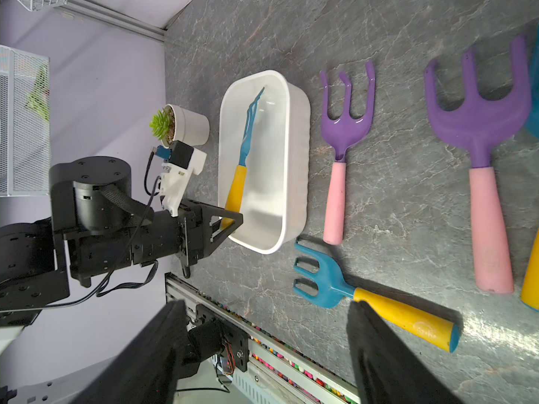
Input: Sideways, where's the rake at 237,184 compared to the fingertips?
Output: 4.5 cm left.
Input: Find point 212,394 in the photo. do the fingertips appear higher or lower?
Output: Higher.
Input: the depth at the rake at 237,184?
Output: 39.4 cm.
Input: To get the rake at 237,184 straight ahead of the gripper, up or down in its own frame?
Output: Down.
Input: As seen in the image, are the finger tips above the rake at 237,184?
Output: No.
